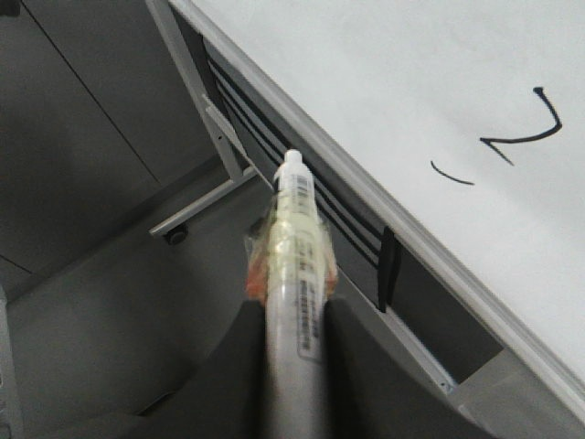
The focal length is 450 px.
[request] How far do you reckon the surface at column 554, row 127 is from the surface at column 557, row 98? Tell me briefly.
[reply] 15 millimetres or so.
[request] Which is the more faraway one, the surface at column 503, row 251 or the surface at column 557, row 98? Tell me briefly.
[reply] The surface at column 503, row 251, by depth.
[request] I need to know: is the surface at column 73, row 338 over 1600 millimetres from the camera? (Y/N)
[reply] N
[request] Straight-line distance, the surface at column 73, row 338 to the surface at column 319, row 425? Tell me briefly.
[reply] Roughly 1306 millimetres in a straight line.
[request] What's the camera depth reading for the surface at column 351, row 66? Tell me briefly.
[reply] Looks like 327 millimetres.
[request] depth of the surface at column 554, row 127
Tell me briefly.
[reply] Around 234 millimetres.
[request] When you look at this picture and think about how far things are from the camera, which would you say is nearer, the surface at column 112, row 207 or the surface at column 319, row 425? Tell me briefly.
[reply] the surface at column 319, row 425
